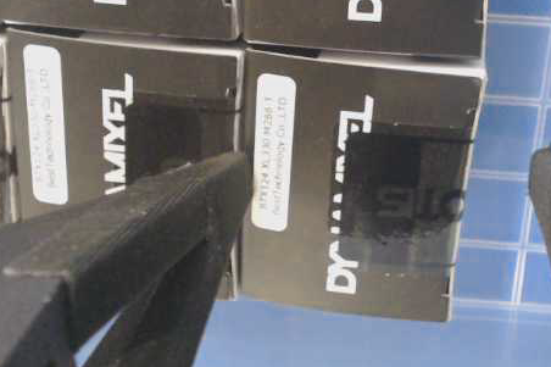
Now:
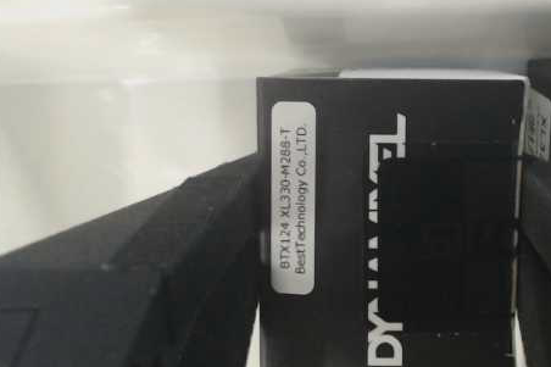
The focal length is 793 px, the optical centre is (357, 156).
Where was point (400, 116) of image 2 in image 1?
moved
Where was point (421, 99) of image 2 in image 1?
moved
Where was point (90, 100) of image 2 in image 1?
out of view
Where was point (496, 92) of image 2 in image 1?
moved
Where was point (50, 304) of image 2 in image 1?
on the gripper
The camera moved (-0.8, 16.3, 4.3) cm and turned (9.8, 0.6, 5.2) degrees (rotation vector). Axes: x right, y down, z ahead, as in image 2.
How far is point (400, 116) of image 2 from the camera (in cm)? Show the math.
In image 1: it moved, so can't triangulate
Estimated depth: about 13.9 cm
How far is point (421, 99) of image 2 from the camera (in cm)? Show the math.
In image 1: it moved, so can't triangulate
Estimated depth: about 13.8 cm
